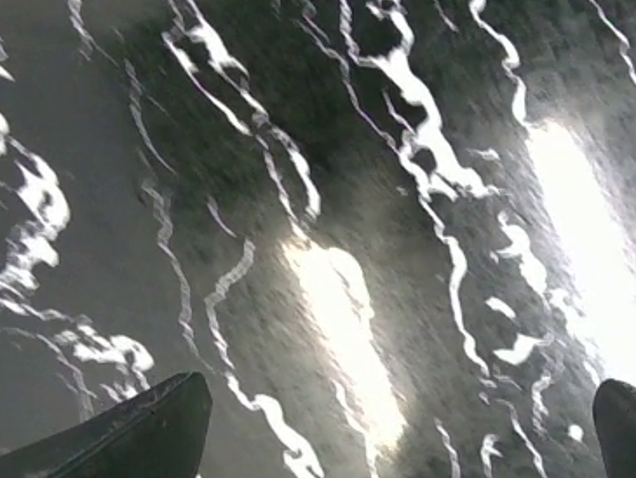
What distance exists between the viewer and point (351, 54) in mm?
262

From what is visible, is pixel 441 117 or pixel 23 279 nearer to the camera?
pixel 441 117

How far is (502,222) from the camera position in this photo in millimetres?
267

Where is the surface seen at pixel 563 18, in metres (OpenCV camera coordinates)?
(0.091, -0.082, 0.249)

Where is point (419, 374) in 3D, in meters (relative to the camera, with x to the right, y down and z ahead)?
(0.043, 0.058, 0.285)

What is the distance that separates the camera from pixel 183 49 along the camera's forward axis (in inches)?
10.63

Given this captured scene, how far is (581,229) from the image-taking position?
0.263 m

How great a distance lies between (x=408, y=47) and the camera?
25.9 centimetres

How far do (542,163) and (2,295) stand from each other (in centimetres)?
22.8

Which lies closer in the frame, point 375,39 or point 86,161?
point 375,39

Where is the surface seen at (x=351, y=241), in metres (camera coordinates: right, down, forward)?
(0.014, 0.001, 0.277)

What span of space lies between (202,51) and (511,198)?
0.426ft

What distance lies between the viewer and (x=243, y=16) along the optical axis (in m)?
0.264

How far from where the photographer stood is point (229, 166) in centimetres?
27.7

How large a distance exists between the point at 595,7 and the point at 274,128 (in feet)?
0.419

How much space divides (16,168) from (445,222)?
17.1cm

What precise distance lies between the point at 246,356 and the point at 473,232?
10.9 centimetres

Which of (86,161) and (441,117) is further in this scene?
(86,161)

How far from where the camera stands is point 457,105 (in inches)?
10.26

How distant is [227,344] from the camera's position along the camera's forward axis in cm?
29.3

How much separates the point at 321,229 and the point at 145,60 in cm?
9.1
